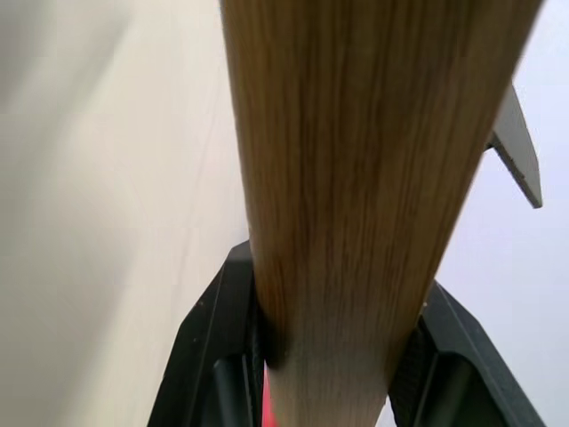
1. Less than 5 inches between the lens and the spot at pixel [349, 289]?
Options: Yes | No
Yes
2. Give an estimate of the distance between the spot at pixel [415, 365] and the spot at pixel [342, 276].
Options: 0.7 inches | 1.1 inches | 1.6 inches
1.1 inches
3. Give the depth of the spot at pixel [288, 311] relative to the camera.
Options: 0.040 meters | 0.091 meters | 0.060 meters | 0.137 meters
0.060 meters
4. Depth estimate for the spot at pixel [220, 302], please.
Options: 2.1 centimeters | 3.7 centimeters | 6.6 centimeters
6.6 centimeters
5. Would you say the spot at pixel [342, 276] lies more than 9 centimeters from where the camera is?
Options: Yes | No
No
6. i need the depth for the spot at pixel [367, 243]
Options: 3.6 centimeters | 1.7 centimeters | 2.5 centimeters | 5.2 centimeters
5.2 centimeters
